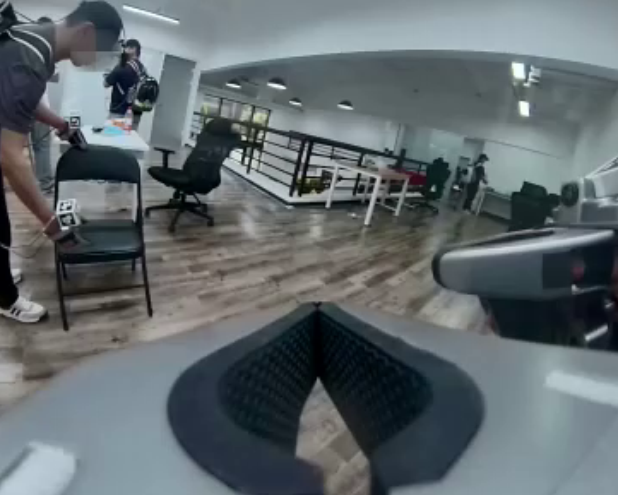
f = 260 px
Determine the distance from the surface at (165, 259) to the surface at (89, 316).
0.72 m.
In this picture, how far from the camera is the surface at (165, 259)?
1.83 m.
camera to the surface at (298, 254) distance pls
2.38 m.
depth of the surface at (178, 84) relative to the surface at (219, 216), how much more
1.87 m.
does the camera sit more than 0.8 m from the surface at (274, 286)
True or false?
True.
